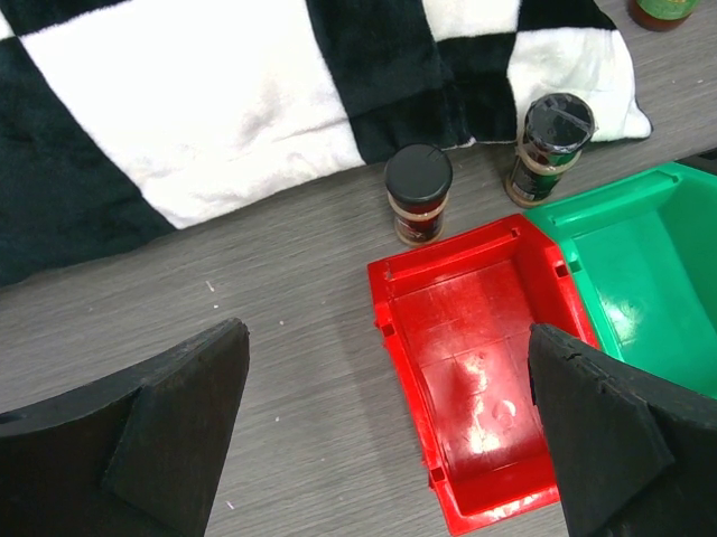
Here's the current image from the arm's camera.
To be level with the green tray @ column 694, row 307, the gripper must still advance 129 millimetres.
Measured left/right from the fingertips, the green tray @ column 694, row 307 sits 227 millimetres right.
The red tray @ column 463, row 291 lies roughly 232 millimetres from the fingertips.
